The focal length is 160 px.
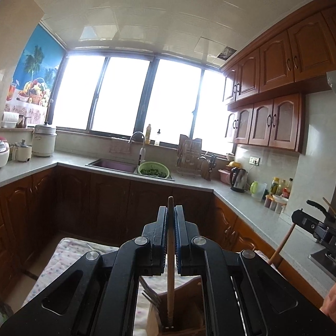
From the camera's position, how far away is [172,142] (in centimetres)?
200.9

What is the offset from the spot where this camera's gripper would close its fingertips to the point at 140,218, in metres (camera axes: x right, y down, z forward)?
(-0.243, 0.408, 1.216)

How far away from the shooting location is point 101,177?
124.2cm

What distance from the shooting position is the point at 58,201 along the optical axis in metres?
1.233

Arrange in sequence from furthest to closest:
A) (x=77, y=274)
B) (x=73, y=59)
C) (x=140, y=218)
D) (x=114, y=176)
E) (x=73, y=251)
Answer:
(x=73, y=59), (x=140, y=218), (x=114, y=176), (x=73, y=251), (x=77, y=274)

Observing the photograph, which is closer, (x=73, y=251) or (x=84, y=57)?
(x=73, y=251)

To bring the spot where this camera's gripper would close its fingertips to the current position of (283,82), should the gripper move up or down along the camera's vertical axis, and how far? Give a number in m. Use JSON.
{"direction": "up", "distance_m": 0.629}

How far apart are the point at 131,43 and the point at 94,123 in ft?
3.868

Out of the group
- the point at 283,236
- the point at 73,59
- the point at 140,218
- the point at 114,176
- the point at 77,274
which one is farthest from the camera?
the point at 73,59

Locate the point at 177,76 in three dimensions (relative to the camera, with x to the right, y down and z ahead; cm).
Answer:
(13.2, -123.7, 189.5)

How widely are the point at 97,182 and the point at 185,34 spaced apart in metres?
1.697

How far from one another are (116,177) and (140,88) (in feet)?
4.163

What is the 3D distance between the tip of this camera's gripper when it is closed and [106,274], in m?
0.075

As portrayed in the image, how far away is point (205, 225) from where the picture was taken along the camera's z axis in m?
1.360

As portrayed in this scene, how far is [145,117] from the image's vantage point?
1.929 meters

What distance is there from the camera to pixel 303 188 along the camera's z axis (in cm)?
71.8

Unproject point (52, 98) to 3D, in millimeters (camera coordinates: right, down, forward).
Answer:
(-1619, -979, 1643)

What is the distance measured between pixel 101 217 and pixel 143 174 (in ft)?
1.876

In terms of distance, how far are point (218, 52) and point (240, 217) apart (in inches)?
68.55

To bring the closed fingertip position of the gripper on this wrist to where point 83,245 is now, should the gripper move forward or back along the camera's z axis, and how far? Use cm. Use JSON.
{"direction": "forward", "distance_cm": 30.0}

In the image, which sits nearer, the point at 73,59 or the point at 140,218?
the point at 140,218

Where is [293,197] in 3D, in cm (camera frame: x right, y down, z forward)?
(81.6, 19.2, 78.8)

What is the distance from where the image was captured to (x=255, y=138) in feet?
4.141

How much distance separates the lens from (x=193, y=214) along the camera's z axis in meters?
1.375

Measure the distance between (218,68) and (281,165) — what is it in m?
1.537

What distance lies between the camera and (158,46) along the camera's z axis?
160.8 cm
